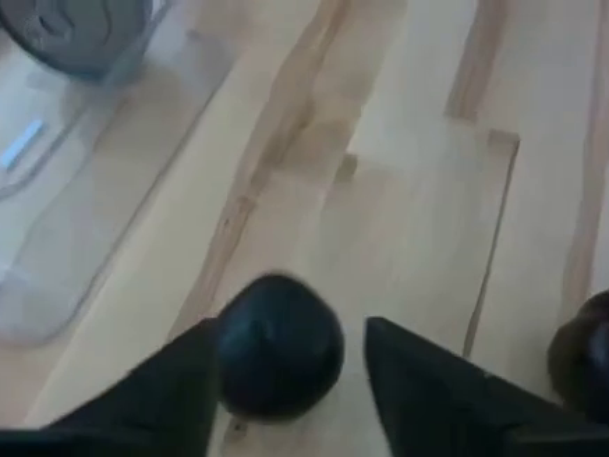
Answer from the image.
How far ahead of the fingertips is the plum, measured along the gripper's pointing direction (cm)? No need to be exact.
4 cm.
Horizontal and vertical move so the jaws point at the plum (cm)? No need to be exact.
Left 0 cm, then down 3 cm.
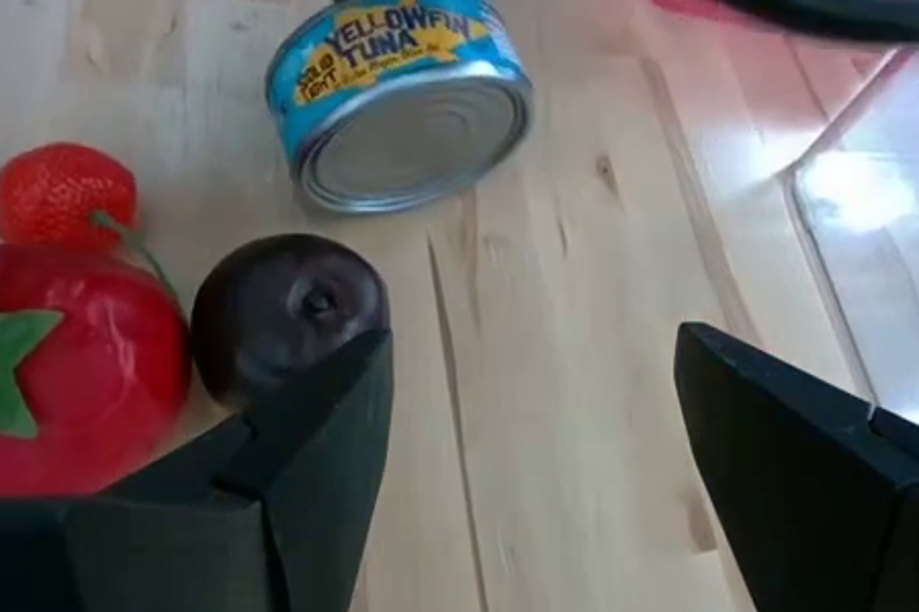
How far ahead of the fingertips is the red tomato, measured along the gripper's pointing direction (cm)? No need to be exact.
3 cm.
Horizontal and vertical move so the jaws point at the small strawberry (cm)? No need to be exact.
Left 14 cm, then up 0 cm.
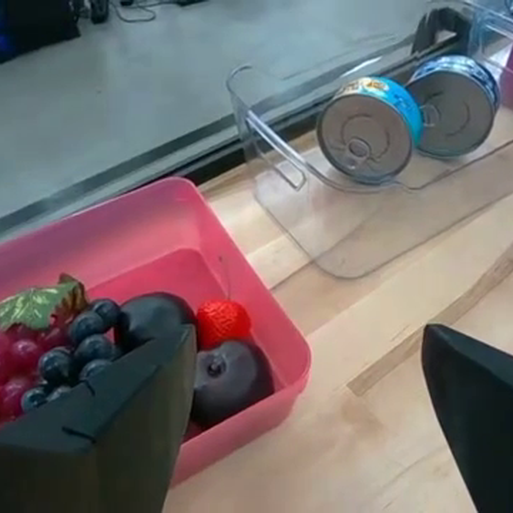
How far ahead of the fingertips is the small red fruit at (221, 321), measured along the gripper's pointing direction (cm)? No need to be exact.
17 cm.
